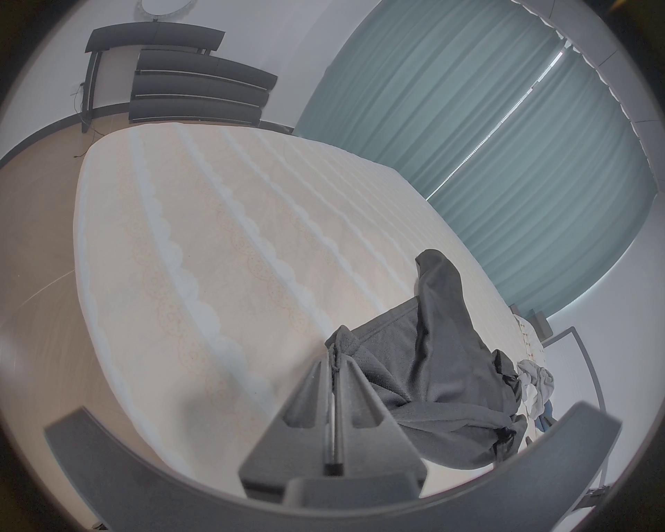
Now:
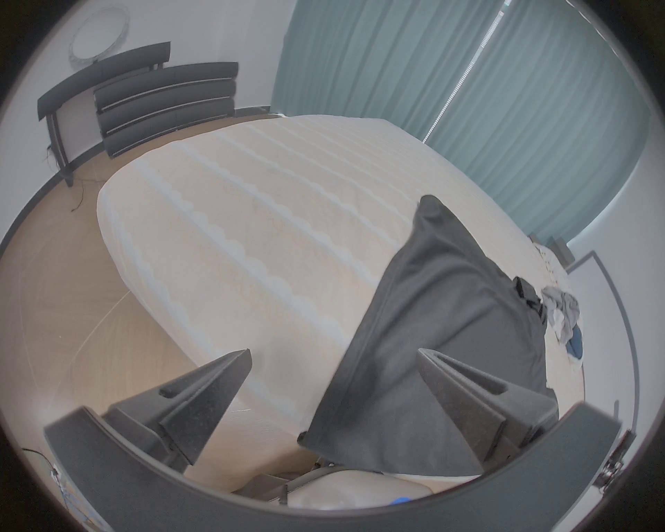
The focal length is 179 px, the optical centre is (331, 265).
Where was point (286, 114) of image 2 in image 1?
[303, 138]
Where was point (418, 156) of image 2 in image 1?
[418, 209]
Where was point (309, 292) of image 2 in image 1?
[242, 337]
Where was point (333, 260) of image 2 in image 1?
[289, 302]
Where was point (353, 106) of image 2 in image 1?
[368, 150]
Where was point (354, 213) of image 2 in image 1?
[333, 251]
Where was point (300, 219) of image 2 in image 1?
[266, 241]
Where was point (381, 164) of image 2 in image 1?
[379, 207]
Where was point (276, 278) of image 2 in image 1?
[206, 306]
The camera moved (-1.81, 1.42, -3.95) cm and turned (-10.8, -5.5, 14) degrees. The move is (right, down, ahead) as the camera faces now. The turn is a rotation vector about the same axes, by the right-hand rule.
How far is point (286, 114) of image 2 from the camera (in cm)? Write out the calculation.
In image 1: (303, 138)
Lens distortion: too large to triangulate
Depth ≈ 157.5 cm
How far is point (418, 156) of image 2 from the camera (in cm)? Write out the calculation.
In image 1: (418, 209)
Lens distortion: too large to triangulate
Depth ≈ 64.1 cm
